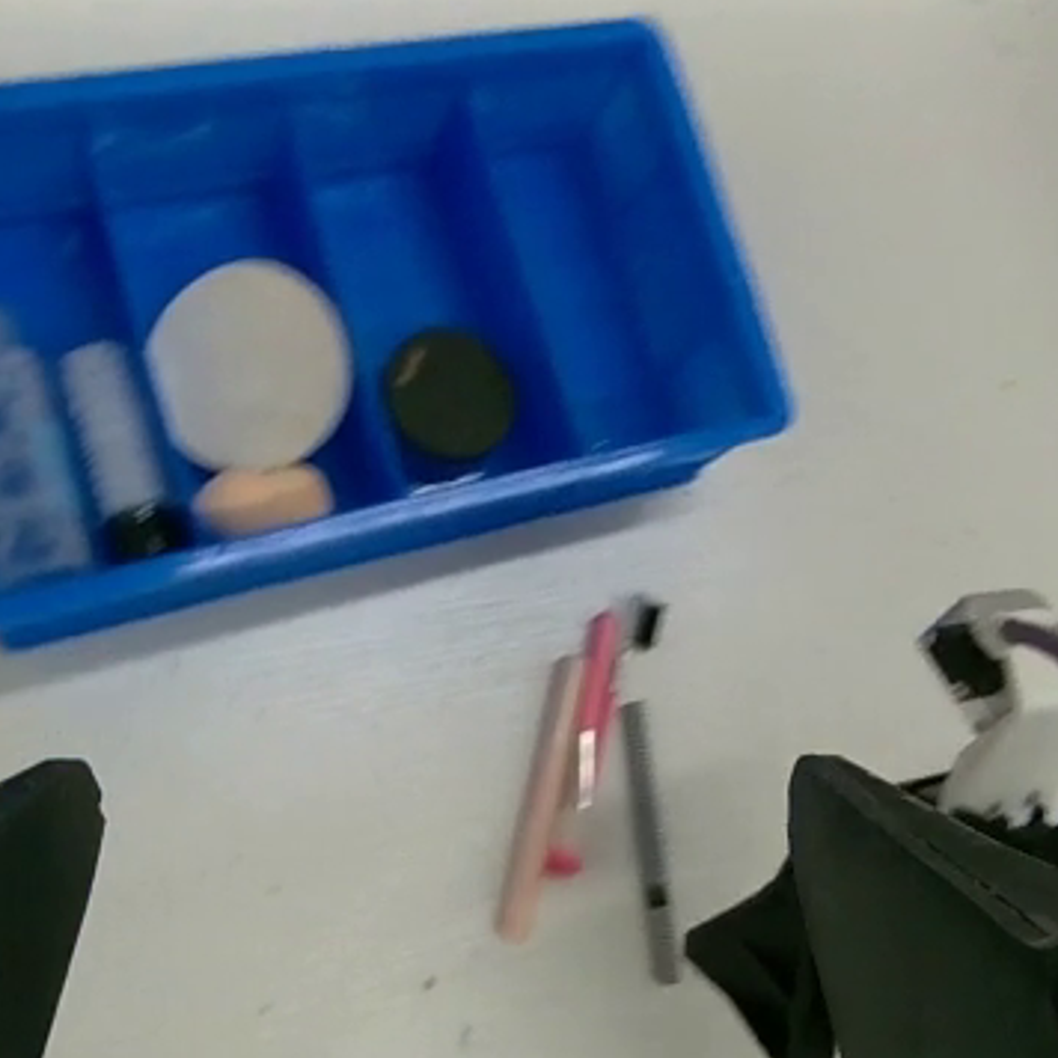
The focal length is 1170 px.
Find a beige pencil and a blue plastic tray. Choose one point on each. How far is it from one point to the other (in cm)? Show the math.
Beige pencil: at (548, 783), depth ≈ 52.4 cm
Blue plastic tray: at (575, 263), depth ≈ 57.3 cm
Gap across the image ≈ 25.1 cm
Depth gap = 57.3 − 52.4 = 4.9 cm
Straight-line distance = √(gap across the image² + depth gap²) = √(25.1² + 4.9²) = 25.6 cm
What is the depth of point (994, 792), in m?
0.357
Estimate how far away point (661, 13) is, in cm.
61.8
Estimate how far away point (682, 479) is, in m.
0.569
